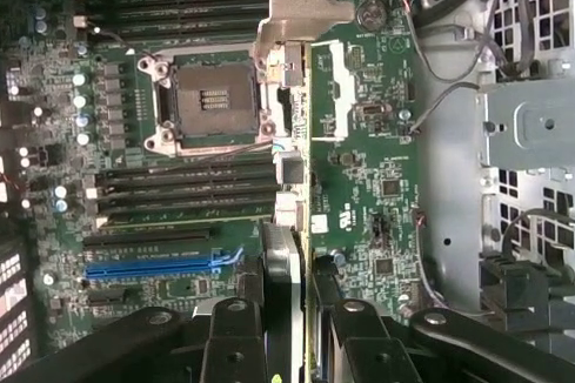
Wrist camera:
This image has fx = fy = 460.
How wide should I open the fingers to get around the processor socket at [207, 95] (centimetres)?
7.9 centimetres wide.
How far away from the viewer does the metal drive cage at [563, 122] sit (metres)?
Approximately 0.255 metres.
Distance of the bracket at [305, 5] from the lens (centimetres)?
I'd estimate 13.2 centimetres.
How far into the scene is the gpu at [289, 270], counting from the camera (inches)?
5.4 inches from the camera.
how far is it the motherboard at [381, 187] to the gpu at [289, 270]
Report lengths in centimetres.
Just about 21.3 centimetres.
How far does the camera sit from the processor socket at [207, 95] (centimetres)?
About 32.5 centimetres.
